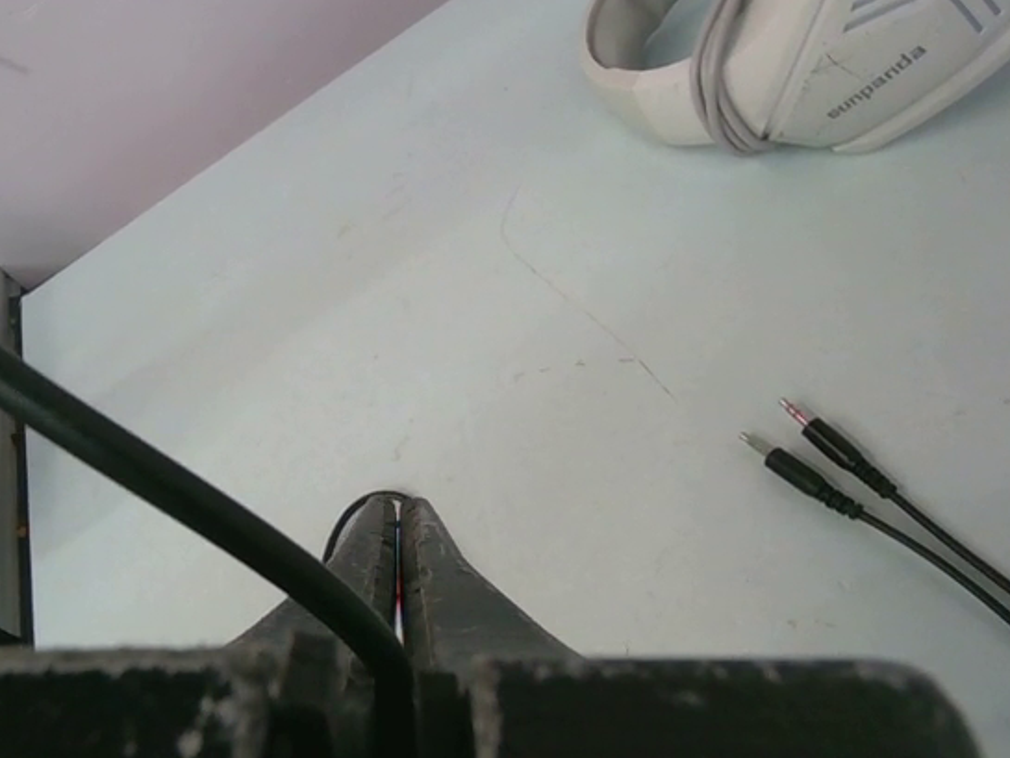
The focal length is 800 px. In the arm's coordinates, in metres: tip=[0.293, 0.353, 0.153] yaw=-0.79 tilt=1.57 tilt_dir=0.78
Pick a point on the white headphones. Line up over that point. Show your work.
White headphones: pixel (836, 56)
Going straight down, the gripper lands at: (597, 742)
Offset right in the image ~ 0.139 m
Offset up in the image ~ 0.207 m
Image right, in the arm's axes = (cos(yaw), sin(yaw)) = (cos(-0.79), sin(-0.79)) = (0.704, -0.710)
Image up, in the arm's axes = (-sin(yaw), cos(yaw)) = (0.710, 0.704)
Move = offset right * image right + offset up * image up = 0.139 * (0.704, -0.710) + 0.207 * (0.710, 0.704) = (0.245, 0.047) m
Target = tip + move = (0.293, 0.353) + (0.245, 0.047) = (0.538, 0.400) m
Distance to move = sqrt(0.245**2 + 0.047**2) = 0.249 m
Lined up to begin with (within 0.02 m)? 0.249 >= 0.02, so no
